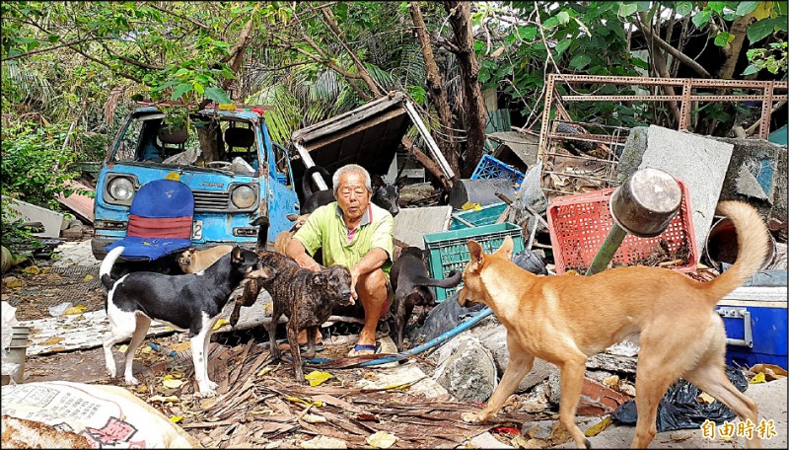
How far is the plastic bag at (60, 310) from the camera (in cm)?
691.0
